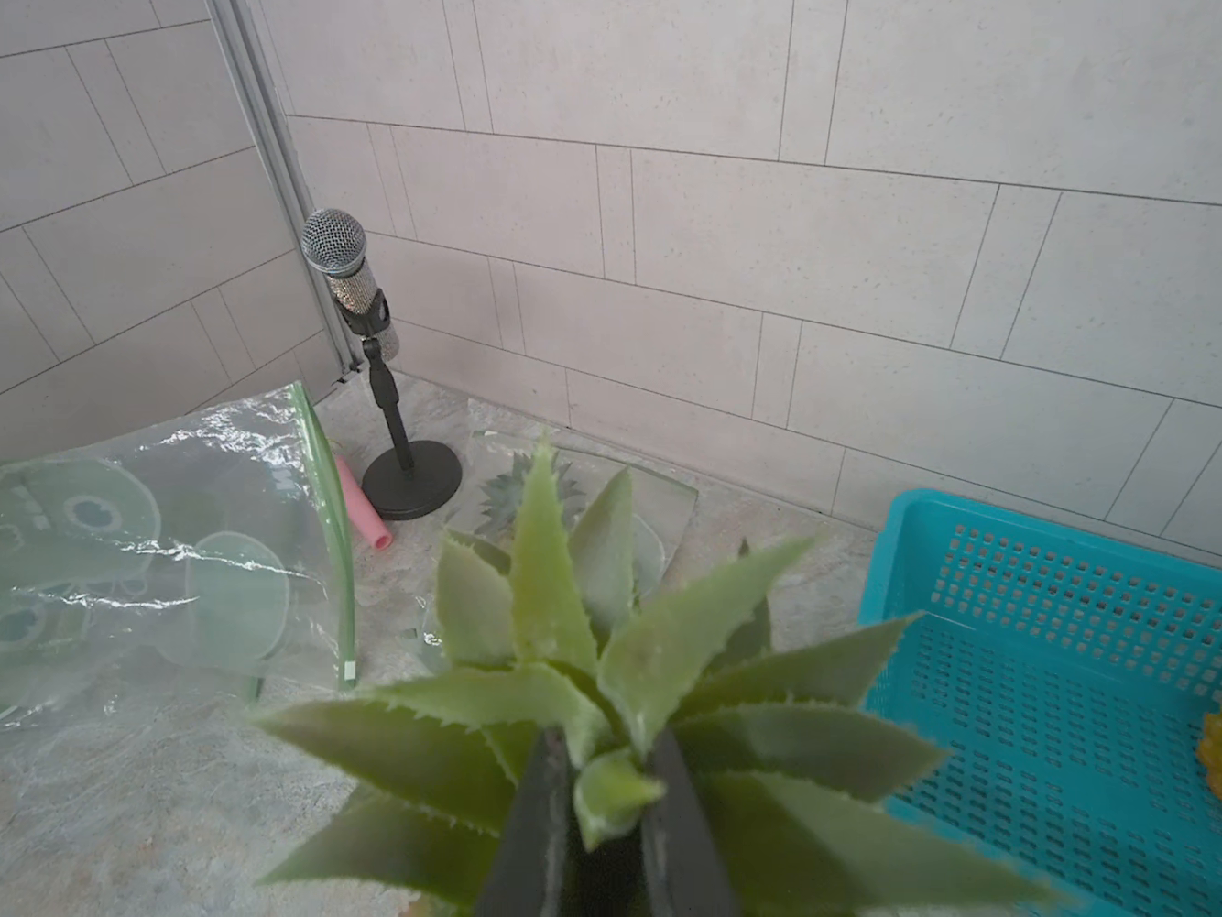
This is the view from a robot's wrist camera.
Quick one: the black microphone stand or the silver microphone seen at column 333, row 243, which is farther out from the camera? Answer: black microphone stand
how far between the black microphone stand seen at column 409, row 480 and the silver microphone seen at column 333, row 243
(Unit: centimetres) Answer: 28.8
